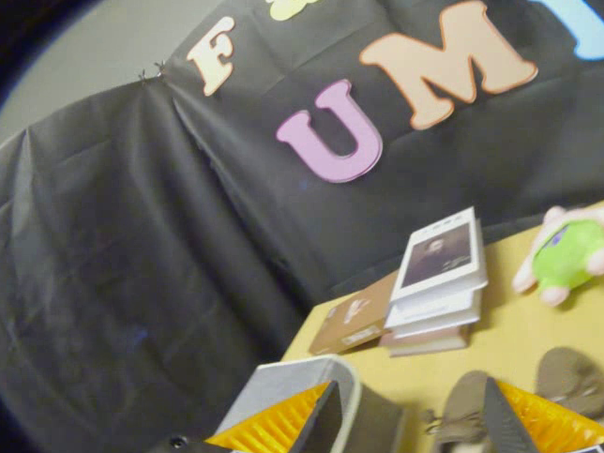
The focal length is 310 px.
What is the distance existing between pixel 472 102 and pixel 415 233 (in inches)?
16.48

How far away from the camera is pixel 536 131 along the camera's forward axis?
56.1 cm

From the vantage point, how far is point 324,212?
103.5 cm

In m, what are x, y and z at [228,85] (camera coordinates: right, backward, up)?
(-0.323, -1.005, 0.581)

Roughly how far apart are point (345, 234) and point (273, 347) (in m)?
0.536

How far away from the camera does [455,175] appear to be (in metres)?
0.746

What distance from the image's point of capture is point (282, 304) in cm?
110.6

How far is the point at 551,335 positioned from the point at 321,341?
49.8 centimetres

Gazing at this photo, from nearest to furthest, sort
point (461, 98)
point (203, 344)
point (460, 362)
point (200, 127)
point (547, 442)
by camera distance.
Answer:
point (547, 442)
point (460, 362)
point (461, 98)
point (203, 344)
point (200, 127)

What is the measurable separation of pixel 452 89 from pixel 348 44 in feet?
1.090

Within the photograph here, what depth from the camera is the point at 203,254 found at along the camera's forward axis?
1046 mm

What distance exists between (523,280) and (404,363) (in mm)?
281

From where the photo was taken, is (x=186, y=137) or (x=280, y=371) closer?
(x=280, y=371)

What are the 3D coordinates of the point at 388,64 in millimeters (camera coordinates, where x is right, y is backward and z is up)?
(177, -699, 503)

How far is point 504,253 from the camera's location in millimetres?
591

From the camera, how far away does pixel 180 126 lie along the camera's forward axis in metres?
1.096

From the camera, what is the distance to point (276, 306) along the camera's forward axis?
108.9cm

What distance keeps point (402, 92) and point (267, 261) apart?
79.7 cm

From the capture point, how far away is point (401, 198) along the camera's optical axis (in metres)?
0.870

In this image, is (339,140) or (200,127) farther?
(200,127)

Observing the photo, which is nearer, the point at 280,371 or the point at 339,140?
the point at 280,371

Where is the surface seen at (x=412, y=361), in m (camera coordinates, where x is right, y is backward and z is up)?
(0.183, -0.473, -0.277)

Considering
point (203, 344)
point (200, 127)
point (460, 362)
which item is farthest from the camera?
point (200, 127)
